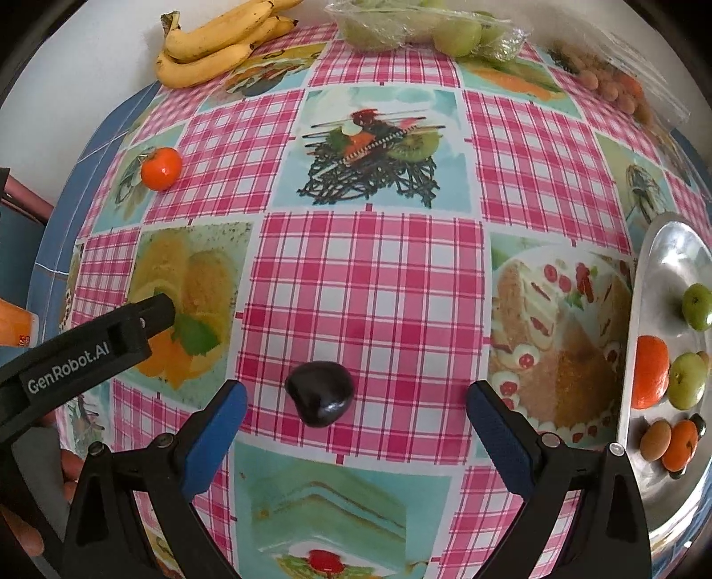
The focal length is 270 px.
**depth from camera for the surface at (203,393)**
Approximately 0.130 m.

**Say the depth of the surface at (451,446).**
The surface at (451,446) sits about 0.108 m away.

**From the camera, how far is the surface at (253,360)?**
I'd estimate 0.130 m.

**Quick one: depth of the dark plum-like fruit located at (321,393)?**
Maybe 0.101 m.

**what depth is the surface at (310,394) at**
Estimated at 0.101 m.

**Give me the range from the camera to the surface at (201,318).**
Somewhere near 0.139 m.

